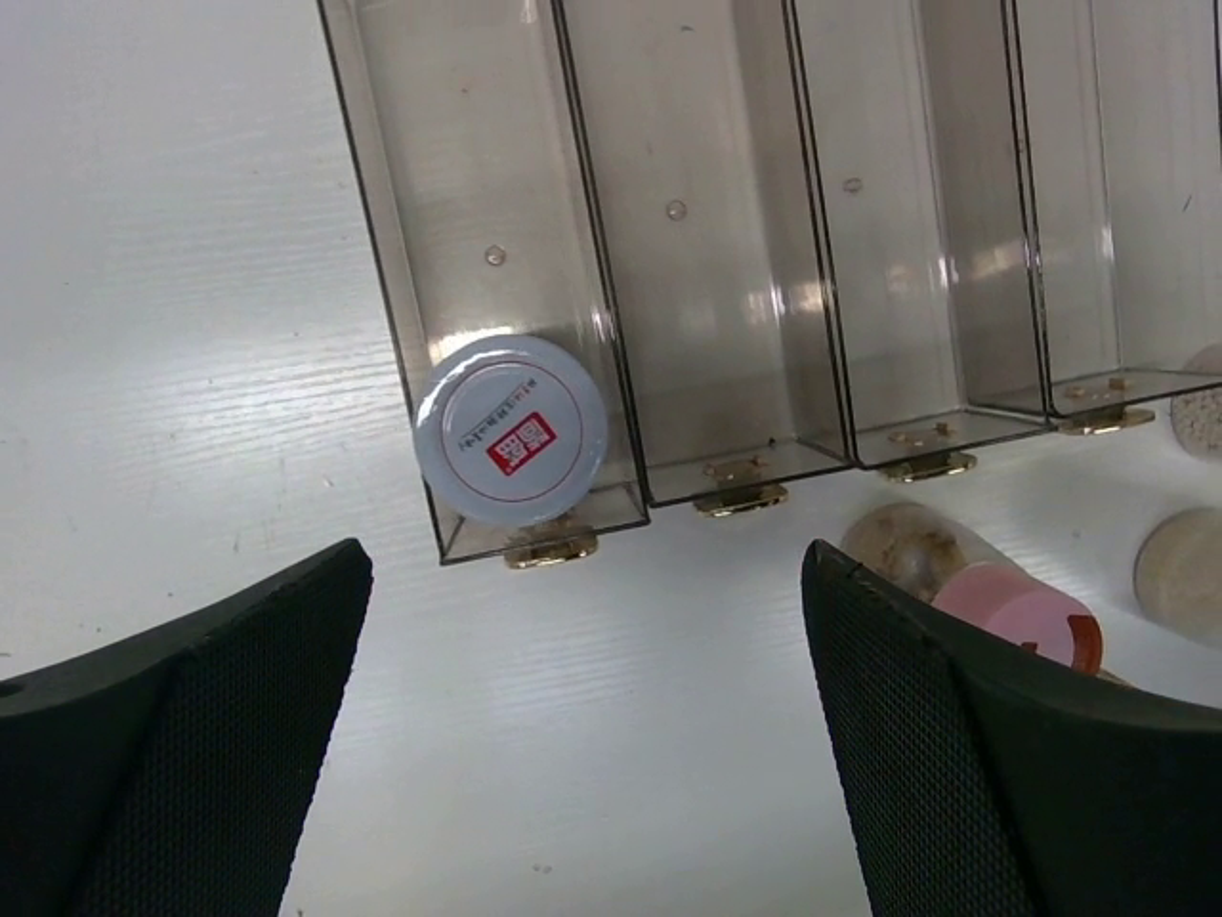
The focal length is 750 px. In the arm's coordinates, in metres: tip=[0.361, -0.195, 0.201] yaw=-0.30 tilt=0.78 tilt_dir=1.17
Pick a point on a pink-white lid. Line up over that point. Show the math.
Pink-white lid: at (1007, 602)
Where the gripper would land: (563, 487)
Gap right in the image ~ 0.149 m
Gap up in the image ~ -0.039 m
Image right, in the arm's axes = (cos(yaw), sin(yaw)) = (cos(-0.30), sin(-0.30)) = (0.955, -0.296)
Image up, in the arm's axes = (-sin(yaw), cos(yaw)) = (0.296, 0.955)
Move = gap right * image right + gap up * image up = 0.149 * (0.955, -0.296) + (-0.039) * (0.296, 0.955) = (0.131, -0.081) m
Goal = tip + move = (0.361, -0.195) + (0.131, -0.081) = (0.492, -0.276) m
Length of the move = sqrt(0.131**2 + (-0.081)**2) = 0.154 m
Lined up already (within 0.02 m)? 0.154 >= 0.02, so no
